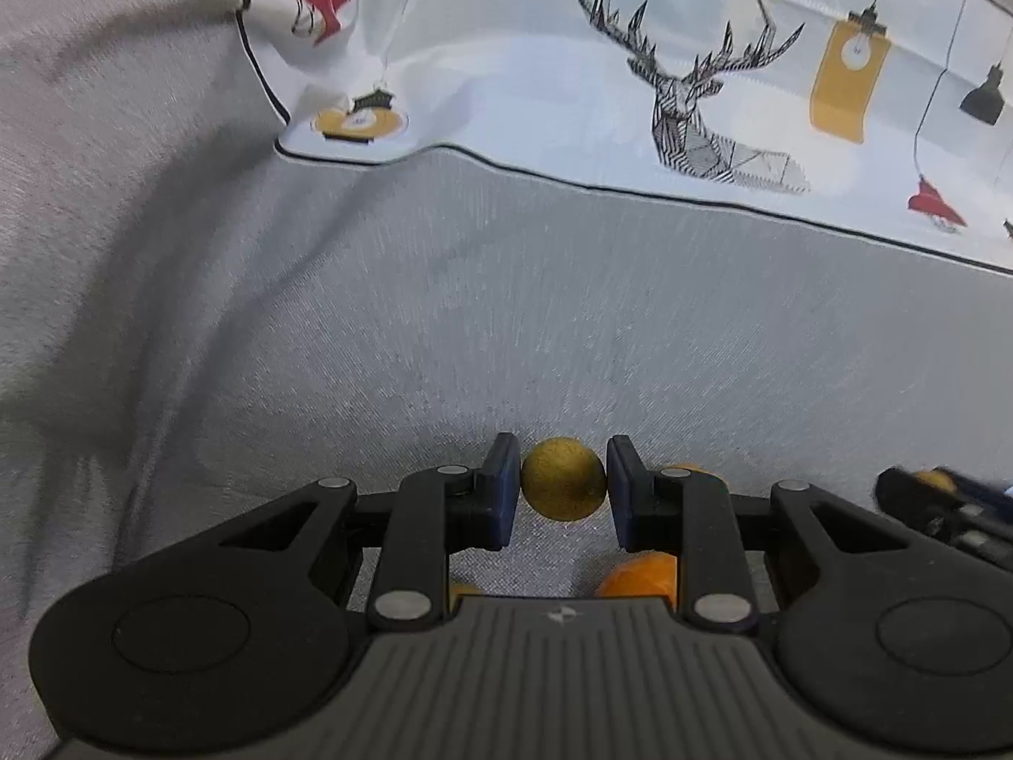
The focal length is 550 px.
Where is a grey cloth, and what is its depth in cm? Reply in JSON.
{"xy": [224, 323], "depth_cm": 22.8}
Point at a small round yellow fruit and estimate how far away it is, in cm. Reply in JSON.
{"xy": [562, 475], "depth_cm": 13.6}
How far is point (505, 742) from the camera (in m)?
0.04
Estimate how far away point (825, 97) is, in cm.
42.0
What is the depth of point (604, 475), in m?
0.14
